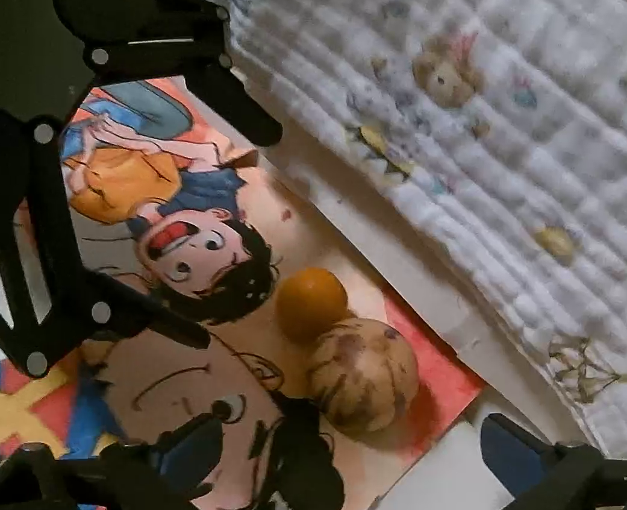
### How far is the point at <382, 17> from where the picture was taken (cm)? Use a full sentence.
Measured from the camera, the point at <382, 17> is 16.6 centimetres away.

### If I'm looking through this camera, how far away is the point at <360, 226> (cm)? Use a full sentence.
The picture puts the point at <360, 226> at a depth of 22.3 centimetres.

### Identify the one closer to the camera: the point at <255, 201> or the point at <577, 366>. Use a full sentence.
Between the point at <255, 201> and the point at <577, 366>, the one that comes first in depth is the point at <577, 366>.

